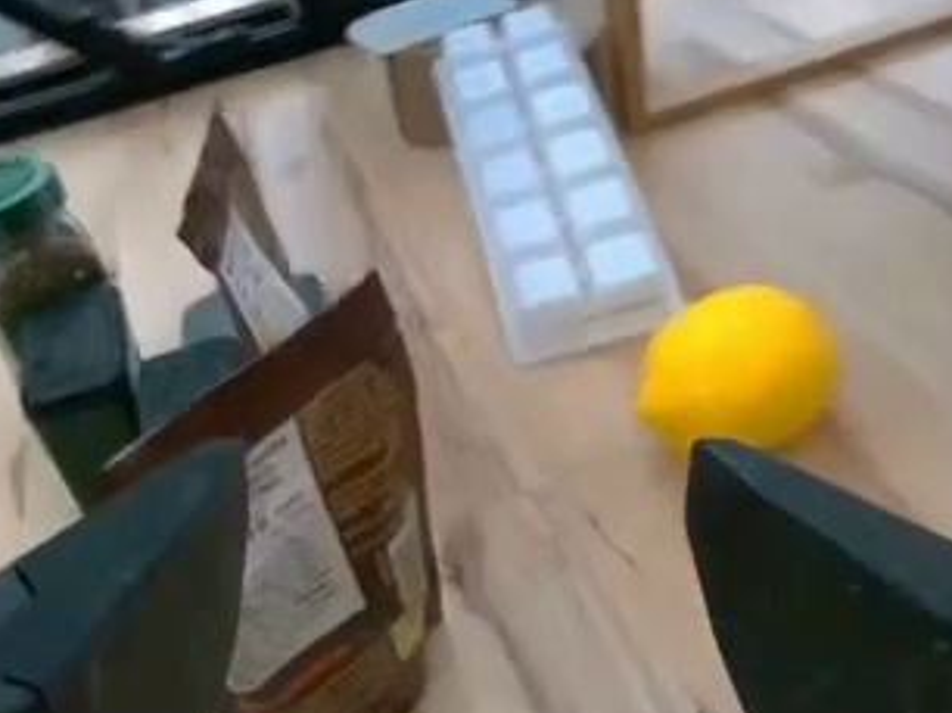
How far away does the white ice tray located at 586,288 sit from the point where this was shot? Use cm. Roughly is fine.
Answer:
37 cm from the camera.
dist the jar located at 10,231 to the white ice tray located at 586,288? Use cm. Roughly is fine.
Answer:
That's roughly 20 cm.
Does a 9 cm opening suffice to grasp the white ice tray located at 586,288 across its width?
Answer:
Yep.
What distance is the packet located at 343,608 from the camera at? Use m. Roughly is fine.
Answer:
About 0.24 m.
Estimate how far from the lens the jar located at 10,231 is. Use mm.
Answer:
About 338 mm from the camera.
